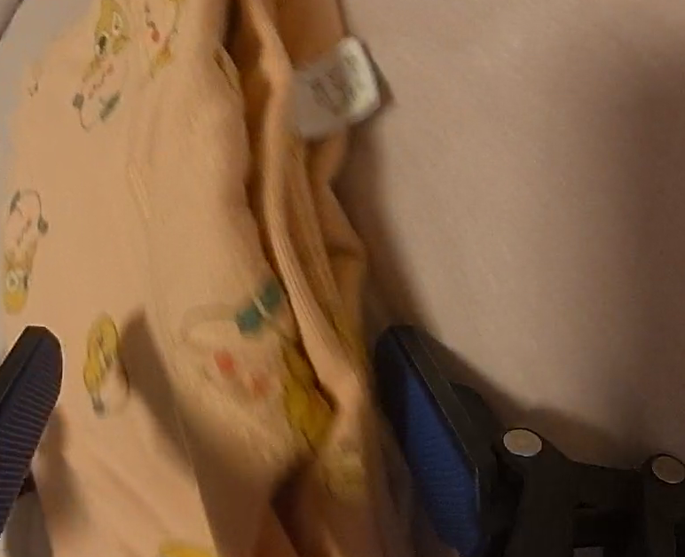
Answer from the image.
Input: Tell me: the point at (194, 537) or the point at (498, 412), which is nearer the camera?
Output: the point at (498, 412)
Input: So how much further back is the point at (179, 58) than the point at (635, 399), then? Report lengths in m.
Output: approximately 0.023 m
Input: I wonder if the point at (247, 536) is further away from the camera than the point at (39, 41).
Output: no
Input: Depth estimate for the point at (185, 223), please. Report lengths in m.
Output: approximately 0.097 m
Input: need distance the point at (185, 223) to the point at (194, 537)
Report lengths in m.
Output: approximately 0.076 m
